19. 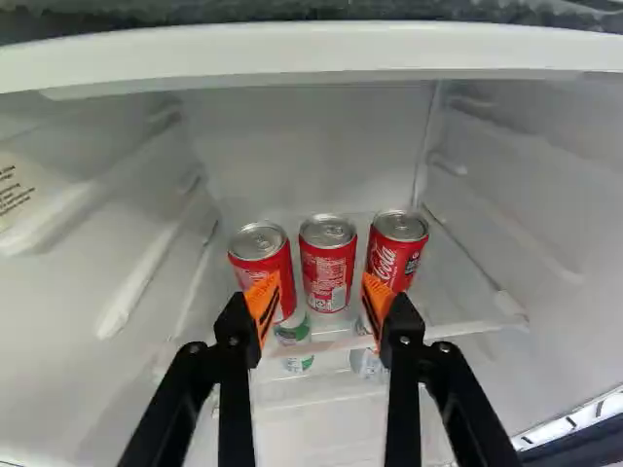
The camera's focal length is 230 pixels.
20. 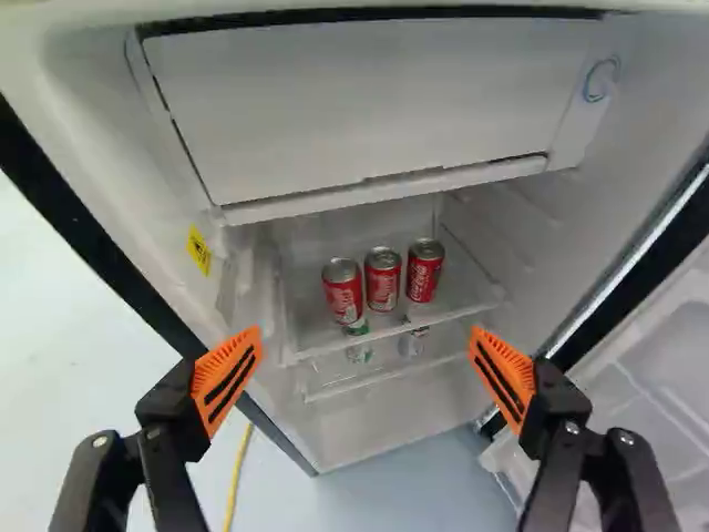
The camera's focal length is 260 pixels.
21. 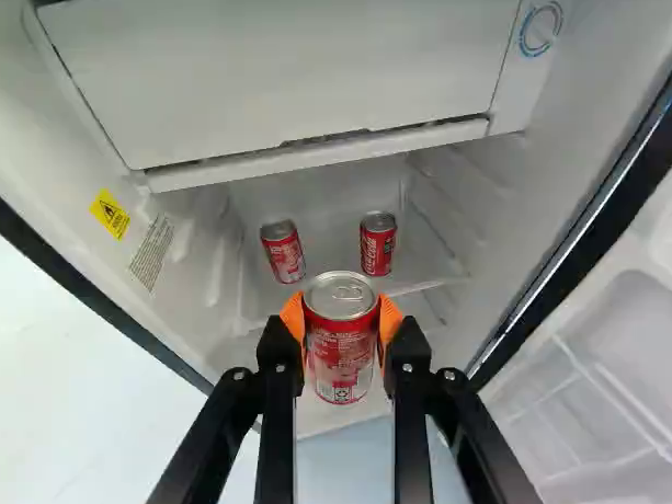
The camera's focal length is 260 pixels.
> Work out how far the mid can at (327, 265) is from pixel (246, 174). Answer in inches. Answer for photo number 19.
10.0
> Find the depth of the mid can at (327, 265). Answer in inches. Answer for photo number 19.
8.7
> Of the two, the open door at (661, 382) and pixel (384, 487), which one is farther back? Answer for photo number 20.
pixel (384, 487)
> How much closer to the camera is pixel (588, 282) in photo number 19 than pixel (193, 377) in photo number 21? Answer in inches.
4.4
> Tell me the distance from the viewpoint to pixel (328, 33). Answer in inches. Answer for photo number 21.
7.6
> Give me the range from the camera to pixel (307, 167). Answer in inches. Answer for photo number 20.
8.5
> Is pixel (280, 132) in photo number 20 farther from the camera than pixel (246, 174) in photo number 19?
no
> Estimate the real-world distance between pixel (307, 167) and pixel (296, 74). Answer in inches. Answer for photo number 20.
2.5
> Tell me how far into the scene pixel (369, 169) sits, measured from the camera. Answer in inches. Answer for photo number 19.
16.2
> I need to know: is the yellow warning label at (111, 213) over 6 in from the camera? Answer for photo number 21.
yes
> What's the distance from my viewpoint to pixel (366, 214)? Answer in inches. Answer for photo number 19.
18.0
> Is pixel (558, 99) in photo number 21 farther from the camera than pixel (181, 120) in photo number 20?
yes
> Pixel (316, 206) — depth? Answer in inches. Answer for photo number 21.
23.7
